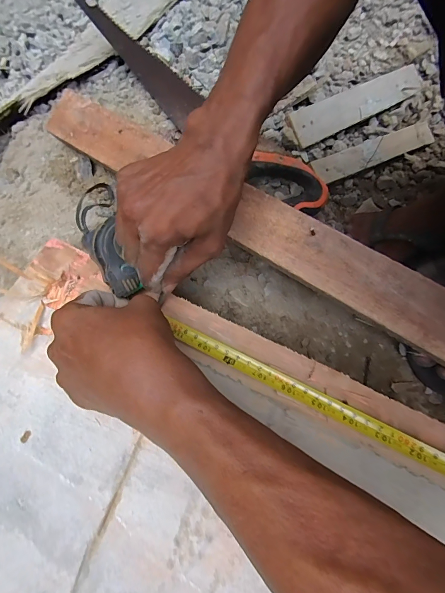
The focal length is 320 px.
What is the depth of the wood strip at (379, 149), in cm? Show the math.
Endpoints: (317, 174), (430, 130)
True size ≈ 20.2 cm
Apparent size = √((430 - 317)² + (174 - 130)²) = 121 px
Depth = focal length · true size / apparent size = 320 · 20.2 / 121 = 53.4 cm
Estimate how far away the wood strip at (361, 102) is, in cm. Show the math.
Endpoints: (291, 132), (417, 72)
True size ≈ 23.7 cm
Apparent size = √((417 - 291)² + (132 - 72)²) = 140 px
Depth = focal length · true size / apparent size = 320 · 23.7 / 140 = 54.2 cm
